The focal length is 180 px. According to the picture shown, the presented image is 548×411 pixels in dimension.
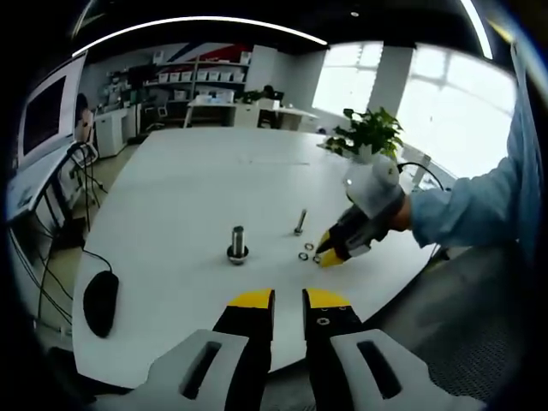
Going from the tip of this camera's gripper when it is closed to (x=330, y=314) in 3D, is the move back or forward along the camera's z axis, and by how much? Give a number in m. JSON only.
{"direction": "back", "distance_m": 0.045}

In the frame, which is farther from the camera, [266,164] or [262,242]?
[266,164]

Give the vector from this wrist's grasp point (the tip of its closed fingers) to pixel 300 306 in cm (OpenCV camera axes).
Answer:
(2.5, 9.7, 12.0)

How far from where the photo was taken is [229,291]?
24.1cm

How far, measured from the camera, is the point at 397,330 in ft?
0.698

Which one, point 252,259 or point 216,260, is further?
point 252,259

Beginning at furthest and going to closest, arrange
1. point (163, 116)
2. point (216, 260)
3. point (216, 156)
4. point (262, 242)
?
point (163, 116), point (216, 156), point (262, 242), point (216, 260)

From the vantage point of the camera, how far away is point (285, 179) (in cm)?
57.2

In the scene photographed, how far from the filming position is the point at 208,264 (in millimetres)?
271

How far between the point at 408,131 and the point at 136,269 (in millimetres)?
2880

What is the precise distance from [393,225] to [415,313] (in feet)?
0.649

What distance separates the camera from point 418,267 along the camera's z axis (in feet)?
1.149

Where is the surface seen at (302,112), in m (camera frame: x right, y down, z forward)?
(0.327, -1.857, 3.166)

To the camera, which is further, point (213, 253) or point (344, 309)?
point (213, 253)

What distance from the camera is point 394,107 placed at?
2.045 m

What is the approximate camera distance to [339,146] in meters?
0.903

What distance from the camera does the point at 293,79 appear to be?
4381 mm

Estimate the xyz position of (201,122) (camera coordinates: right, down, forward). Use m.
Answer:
(-2.193, -2.248, 3.976)

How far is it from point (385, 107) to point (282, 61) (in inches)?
149.16

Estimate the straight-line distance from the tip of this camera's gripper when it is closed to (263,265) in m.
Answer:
0.180

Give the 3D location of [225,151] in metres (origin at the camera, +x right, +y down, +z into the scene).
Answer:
(-0.242, -0.227, 0.678)

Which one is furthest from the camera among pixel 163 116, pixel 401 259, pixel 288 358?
pixel 163 116

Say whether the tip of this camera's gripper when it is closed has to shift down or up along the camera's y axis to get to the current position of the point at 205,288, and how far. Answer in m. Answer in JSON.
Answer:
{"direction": "down", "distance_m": 0.069}

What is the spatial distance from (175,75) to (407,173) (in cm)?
546.6

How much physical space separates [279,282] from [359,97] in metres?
3.488

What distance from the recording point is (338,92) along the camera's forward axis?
10.099 feet

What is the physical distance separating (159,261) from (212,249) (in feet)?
0.333
